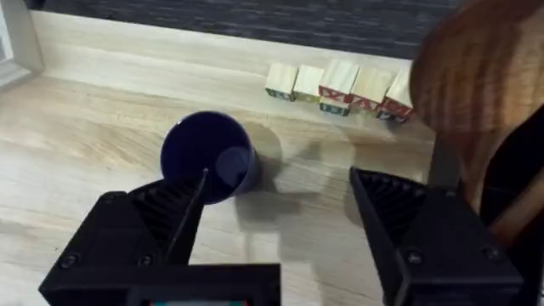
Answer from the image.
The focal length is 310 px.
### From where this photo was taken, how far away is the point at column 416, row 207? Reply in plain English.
It's 158 millimeters away.

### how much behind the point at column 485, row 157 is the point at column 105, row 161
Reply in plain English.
About 195 millimeters further away.

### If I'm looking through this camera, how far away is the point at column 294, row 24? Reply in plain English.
1302 millimeters from the camera.

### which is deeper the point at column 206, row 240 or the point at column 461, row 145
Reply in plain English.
The point at column 206, row 240 is deeper.

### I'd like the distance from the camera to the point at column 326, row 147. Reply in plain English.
The point at column 326, row 147 sits about 340 millimeters away.

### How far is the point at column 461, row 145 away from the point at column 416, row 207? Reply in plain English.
Close to 48 millimeters.

